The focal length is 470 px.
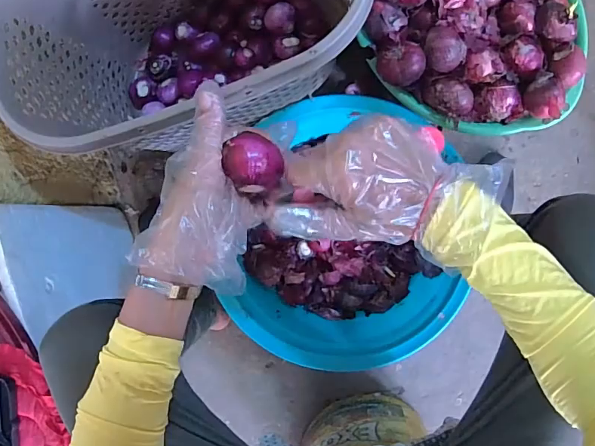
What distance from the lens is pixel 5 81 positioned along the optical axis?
460 millimetres

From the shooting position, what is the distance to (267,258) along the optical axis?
745mm

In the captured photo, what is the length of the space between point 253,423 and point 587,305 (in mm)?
707

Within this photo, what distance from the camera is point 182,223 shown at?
1.007 feet

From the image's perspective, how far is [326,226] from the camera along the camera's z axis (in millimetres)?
338

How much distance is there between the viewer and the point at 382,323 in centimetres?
72.9

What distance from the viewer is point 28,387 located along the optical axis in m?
0.429

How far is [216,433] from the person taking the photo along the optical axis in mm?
408

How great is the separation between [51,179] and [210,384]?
48.5 centimetres

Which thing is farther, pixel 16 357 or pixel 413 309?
pixel 413 309

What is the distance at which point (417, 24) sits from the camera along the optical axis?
0.510 meters

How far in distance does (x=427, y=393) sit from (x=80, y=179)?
721mm

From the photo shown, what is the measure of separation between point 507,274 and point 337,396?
0.619m

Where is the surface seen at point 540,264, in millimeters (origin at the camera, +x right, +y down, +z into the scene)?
(173, 29, 299)

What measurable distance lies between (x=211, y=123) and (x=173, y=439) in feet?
0.907

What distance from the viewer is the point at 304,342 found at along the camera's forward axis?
2.187 feet

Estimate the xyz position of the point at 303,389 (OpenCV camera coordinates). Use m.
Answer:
(0.014, 0.312, 0.840)

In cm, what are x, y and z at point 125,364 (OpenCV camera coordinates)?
(-12.5, 10.4, 31.5)

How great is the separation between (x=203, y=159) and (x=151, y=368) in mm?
157
